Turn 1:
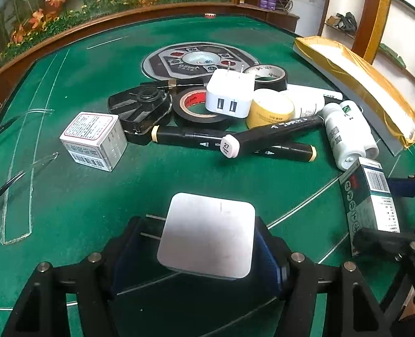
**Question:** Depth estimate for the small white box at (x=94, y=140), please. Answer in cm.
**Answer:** Somewhere near 11.4 cm.

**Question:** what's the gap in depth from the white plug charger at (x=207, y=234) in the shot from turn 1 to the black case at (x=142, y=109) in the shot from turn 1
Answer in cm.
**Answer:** Just about 6.2 cm.

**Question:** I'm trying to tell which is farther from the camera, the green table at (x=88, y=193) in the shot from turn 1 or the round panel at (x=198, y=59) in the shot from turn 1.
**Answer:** The round panel lies farther out.

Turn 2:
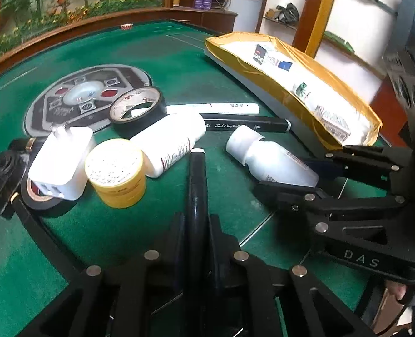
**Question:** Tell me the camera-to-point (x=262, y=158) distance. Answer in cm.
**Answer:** It's roughly 14.6 cm from the lens.

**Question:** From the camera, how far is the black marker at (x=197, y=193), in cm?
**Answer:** It's about 12.9 cm away.

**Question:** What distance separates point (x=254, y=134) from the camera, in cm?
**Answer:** 15.6 cm from the camera.

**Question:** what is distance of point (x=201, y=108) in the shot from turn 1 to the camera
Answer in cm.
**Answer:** 18.8 cm or so.

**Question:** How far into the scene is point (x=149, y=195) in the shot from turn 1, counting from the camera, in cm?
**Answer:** Estimated at 13.2 cm.

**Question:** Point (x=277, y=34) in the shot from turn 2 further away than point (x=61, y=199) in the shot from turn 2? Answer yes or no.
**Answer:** yes

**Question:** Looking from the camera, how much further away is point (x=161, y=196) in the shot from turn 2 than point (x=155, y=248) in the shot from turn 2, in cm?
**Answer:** That's about 5.7 cm.

